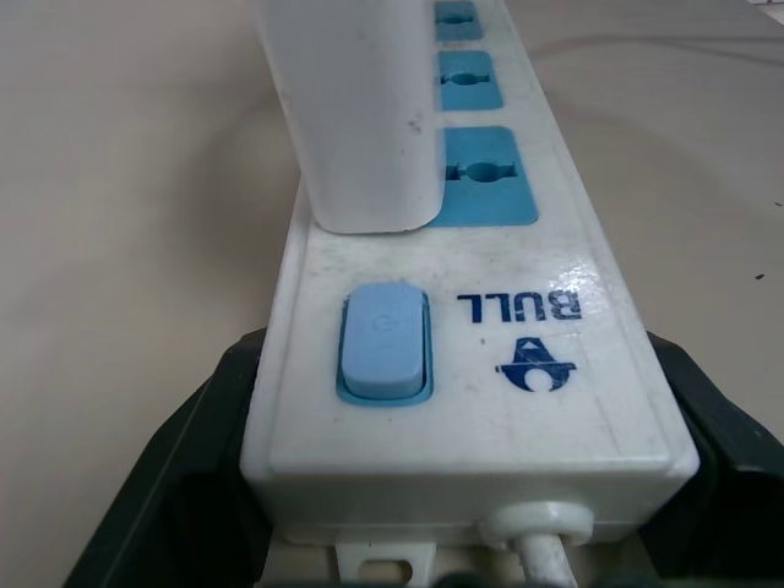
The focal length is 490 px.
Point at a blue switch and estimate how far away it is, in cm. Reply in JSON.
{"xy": [382, 342], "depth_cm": 6.6}
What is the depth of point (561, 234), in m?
0.081
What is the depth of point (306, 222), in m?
0.087
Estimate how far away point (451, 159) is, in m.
0.094
